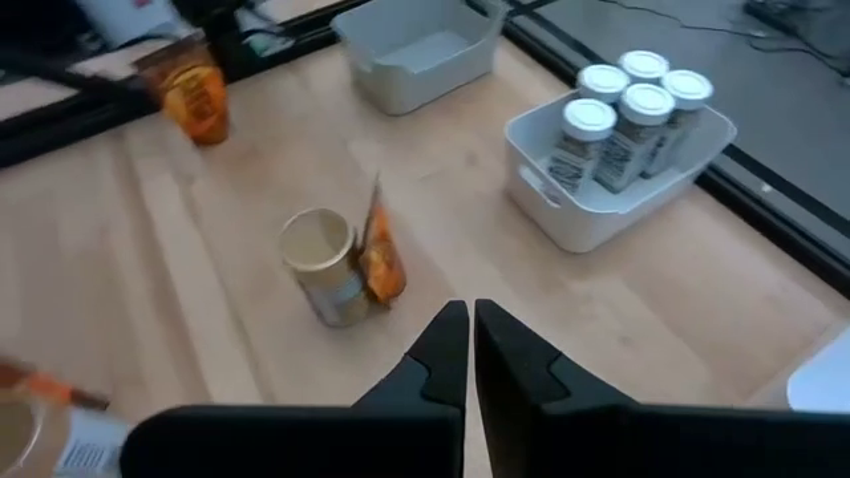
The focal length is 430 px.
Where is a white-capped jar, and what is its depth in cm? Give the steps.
Position in the image: (647, 104)
Endpoints: (611, 191), (654, 85)
Size in the image = sqrt((654 - 611)^2 + (191 - 85)^2) = 114 px
True size: about 11.2 cm
Distance = focal length * true size / size in the image = 430 * 11.2 / 114 = 42.2 cm
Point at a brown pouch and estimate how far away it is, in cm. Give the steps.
Position in the image: (181, 73)
Endpoints: (163, 110), (222, 76)
Size in the image = sqrt((222 - 163)^2 + (110 - 76)^2) = 68 px
True size: about 7.7 cm
Distance = focal length * true size / size in the image = 430 * 7.7 / 68 = 48.7 cm
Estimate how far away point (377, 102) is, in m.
0.57
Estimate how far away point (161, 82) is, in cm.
46.4
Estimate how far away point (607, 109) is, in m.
0.39
